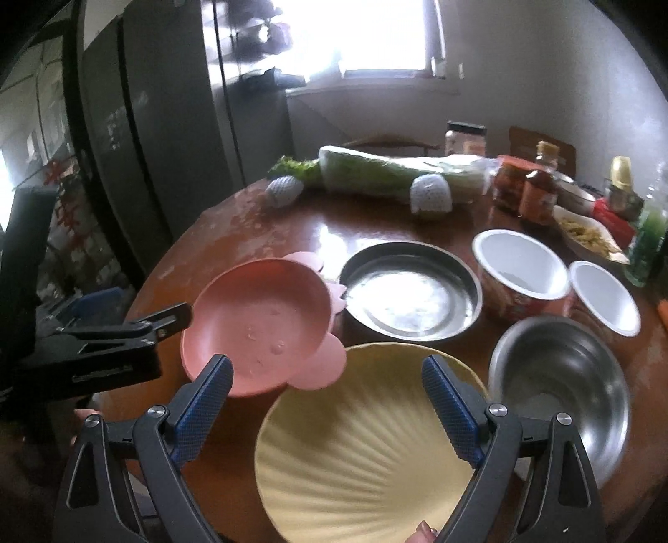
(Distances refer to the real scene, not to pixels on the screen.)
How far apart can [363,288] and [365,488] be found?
182mm

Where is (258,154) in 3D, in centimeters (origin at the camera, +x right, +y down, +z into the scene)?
(-30.6, -56.2, 97.9)

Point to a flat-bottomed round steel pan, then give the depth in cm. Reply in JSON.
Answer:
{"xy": [411, 293], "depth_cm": 24.9}

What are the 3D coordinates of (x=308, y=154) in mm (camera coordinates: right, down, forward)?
(-122, -743, 1327)

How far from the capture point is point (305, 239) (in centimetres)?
34.7

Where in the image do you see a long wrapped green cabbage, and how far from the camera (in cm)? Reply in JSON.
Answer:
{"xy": [376, 173], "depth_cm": 38.3}

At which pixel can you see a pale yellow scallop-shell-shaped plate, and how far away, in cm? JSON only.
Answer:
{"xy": [359, 451], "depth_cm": 13.9}

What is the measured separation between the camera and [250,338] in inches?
8.57

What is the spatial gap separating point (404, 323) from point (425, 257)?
0.093 m

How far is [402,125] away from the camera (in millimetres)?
1127

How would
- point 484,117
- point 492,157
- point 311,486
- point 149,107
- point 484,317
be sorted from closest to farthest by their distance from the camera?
1. point 311,486
2. point 484,317
3. point 149,107
4. point 484,117
5. point 492,157

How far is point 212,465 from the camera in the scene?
13.7 centimetres

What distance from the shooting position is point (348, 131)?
47.64 inches

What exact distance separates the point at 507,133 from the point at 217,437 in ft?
5.303

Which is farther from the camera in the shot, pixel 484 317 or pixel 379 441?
pixel 484 317

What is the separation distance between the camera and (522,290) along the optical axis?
0.165 metres

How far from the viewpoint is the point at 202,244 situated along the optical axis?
371 mm

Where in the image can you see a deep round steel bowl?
(560,384)

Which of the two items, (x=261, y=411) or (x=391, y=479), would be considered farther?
(x=261, y=411)

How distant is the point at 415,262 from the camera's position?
0.277 meters
